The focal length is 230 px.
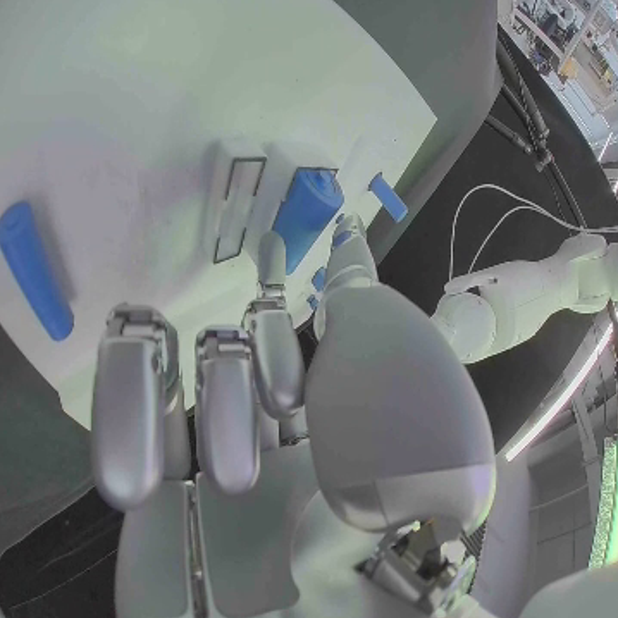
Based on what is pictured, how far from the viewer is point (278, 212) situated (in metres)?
0.13

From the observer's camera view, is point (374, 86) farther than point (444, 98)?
No

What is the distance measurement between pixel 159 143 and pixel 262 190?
5.3cm

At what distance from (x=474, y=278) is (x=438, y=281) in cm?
39.3

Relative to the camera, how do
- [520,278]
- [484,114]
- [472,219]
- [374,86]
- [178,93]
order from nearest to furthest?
[178,93] < [374,86] < [520,278] < [484,114] < [472,219]

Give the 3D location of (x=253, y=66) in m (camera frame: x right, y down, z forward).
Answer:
(-0.023, -0.077, 0.072)

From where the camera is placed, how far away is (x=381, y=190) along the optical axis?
0.678ft

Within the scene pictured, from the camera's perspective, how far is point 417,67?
0.439ft

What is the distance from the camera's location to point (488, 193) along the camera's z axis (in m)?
0.51

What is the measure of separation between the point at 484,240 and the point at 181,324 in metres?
0.74

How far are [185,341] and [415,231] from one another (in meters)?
0.68

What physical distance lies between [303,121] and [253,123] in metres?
0.03

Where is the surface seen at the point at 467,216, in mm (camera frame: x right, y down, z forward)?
(458, -216, 558)

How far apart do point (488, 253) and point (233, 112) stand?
74.8 cm

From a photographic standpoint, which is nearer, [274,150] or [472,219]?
[274,150]

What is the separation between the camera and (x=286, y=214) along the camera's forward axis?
0.403 ft

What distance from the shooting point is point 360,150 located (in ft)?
0.55

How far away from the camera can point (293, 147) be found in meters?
0.12

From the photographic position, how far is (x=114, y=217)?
0.07m

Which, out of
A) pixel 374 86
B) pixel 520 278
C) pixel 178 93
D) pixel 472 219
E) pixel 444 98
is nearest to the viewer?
pixel 178 93

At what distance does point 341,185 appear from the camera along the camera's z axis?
0.611 ft

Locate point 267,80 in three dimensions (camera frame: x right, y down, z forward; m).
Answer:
(-0.018, -0.079, 0.080)

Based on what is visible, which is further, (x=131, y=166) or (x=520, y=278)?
(x=520, y=278)
